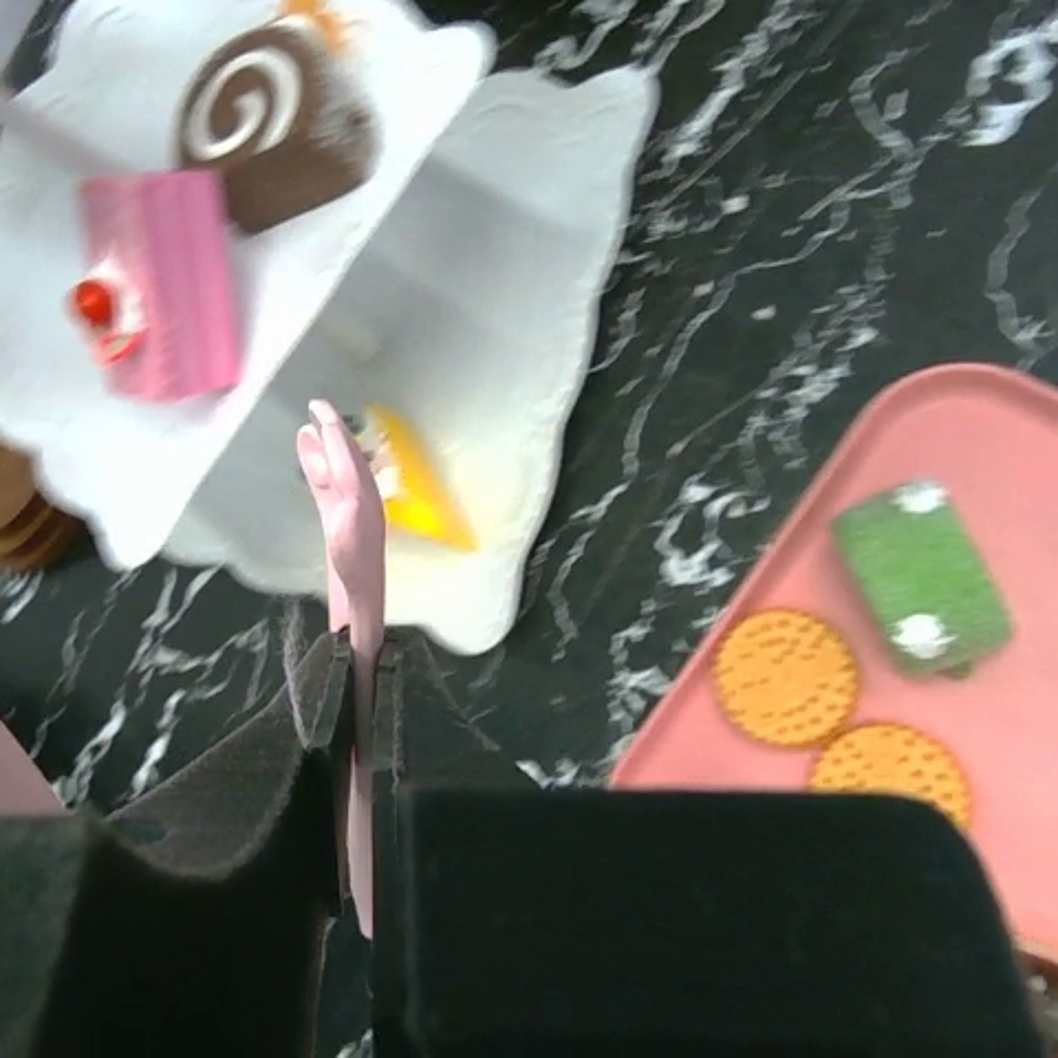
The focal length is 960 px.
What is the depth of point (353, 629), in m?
0.139
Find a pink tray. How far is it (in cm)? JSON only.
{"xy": [1054, 472], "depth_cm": 30.9}
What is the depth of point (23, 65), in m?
0.633
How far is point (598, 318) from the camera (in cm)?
40.1
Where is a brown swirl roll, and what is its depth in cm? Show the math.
Pixel: (274, 111)
Opposite edges: (211, 169), (347, 79)
Size in pixels = √((347 - 211)² + (169 - 79)²) = 163 px
True size ≈ 4.9 cm
Distance from the camera = focal length × true size / size in pixels = 960 × 4.9 / 163 = 28.9 cm
